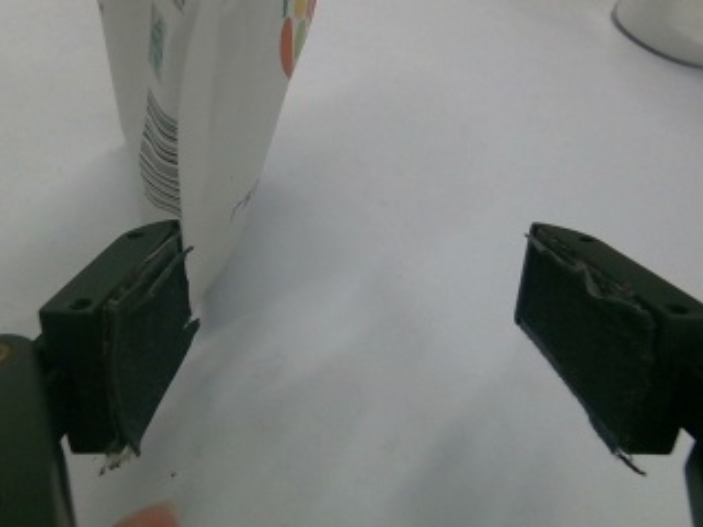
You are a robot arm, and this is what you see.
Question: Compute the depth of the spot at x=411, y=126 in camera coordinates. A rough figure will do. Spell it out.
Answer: two hundred millimetres

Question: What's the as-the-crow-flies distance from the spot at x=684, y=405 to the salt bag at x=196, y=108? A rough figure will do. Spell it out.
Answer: ninety-nine millimetres

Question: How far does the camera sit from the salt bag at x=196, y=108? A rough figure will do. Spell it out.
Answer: ninety-four millimetres

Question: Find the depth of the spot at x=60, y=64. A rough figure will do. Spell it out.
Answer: one hundred seventy-six millimetres

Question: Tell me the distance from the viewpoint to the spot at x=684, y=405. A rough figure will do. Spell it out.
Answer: seventy-four millimetres

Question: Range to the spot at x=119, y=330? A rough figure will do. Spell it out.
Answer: sixty-nine millimetres

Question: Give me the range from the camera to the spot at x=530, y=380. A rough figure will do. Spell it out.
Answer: one hundred thirty-eight millimetres

